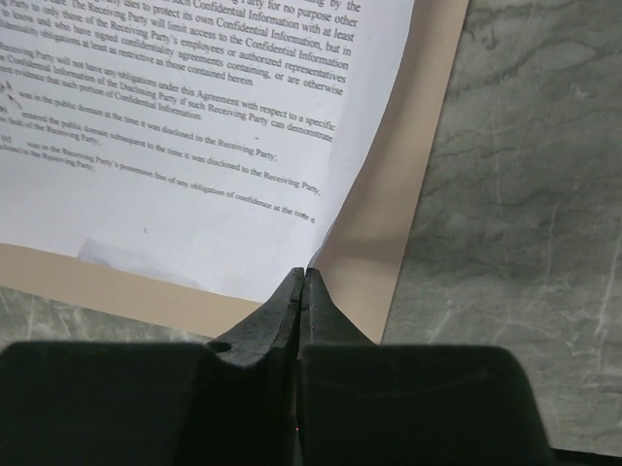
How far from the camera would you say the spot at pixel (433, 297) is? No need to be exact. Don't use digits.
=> seventeen centimetres
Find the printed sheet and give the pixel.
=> (175, 127)
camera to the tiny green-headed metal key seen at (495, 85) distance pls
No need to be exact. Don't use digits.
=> not visible
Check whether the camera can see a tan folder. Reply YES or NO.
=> YES
